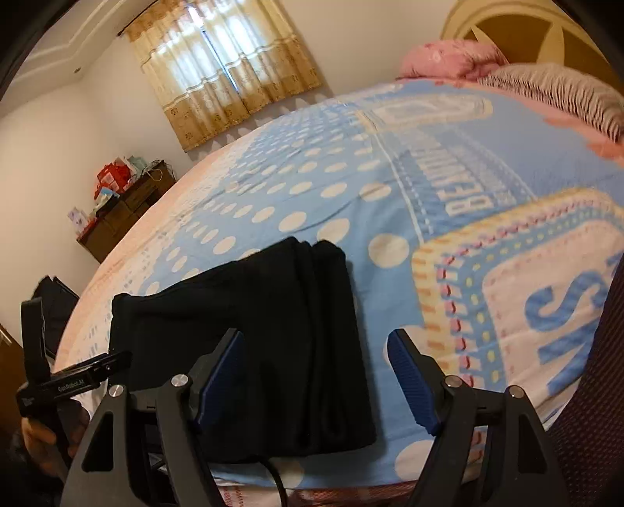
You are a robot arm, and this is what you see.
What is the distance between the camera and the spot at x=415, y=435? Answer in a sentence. That's 9.5 centimetres.
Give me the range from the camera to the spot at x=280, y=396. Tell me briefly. Depth: 11.0 centimetres.
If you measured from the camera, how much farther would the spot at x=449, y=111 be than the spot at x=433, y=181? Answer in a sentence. The spot at x=449, y=111 is farther by 14.3 centimetres.
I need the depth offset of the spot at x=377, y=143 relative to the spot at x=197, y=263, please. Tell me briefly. 5.0 centimetres farther.
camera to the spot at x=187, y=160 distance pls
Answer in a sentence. The camera is 214.5 centimetres from the spot at x=187, y=160.
